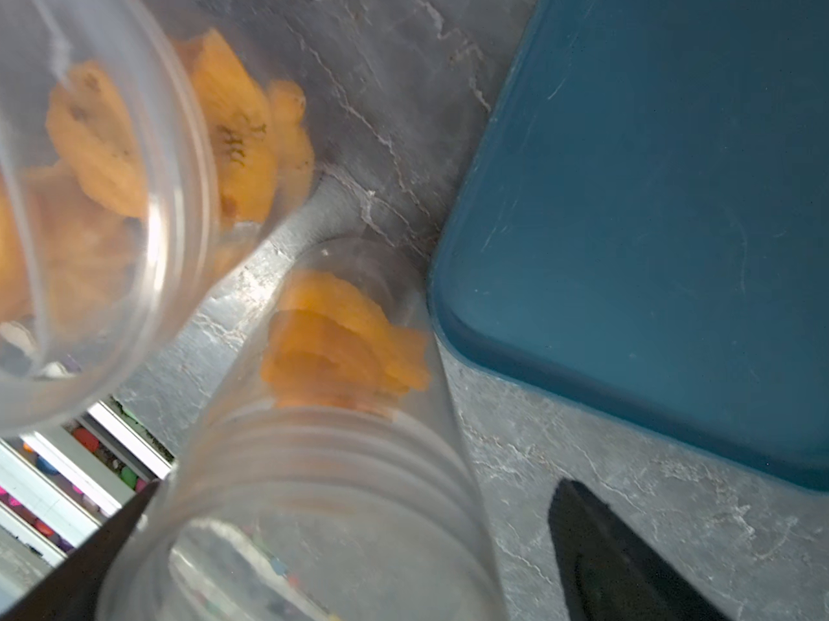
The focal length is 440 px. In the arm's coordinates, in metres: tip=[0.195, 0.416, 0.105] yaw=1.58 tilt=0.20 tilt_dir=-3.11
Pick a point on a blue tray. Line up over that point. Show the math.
Blue tray: pixel (708, 255)
Spot straight below the gripper: (363, 329)
Offset right in the picture ≈ 0.135 m
Offset up in the picture ≈ 0.033 m
Picture right, in the arm's axes = (cos(yaw), sin(yaw)) = (cos(1.58), sin(1.58)) = (-0.009, 1.000)
Picture up, in the arm's axes = (-sin(yaw), cos(yaw)) = (-1.000, -0.009)
Move = offset right · picture right + offset up · picture up = 0.135 · (-0.009, 1.000) + 0.033 · (-1.000, -0.009) = (-0.034, 0.135) m
Target = tip + move = (0.195, 0.416) + (-0.034, 0.135) = (0.161, 0.551) m
Length of the move = √((-0.034)² + 0.135²) = 0.139 m
Lined up already (within 0.02 m)? 0.139 ≥ 0.02, so no
